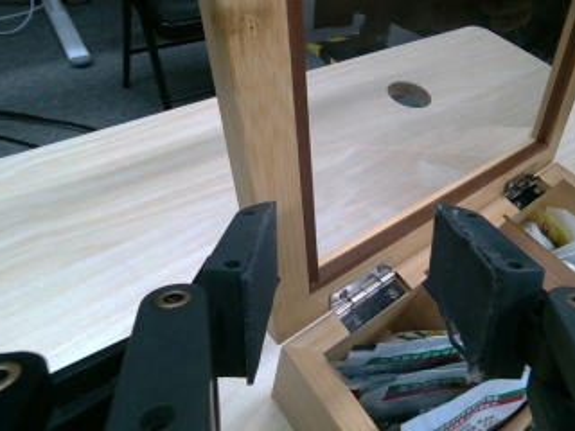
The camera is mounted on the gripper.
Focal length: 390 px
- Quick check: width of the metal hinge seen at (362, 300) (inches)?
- 0.7 inches
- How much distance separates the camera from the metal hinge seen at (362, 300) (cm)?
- 17.7 centimetres
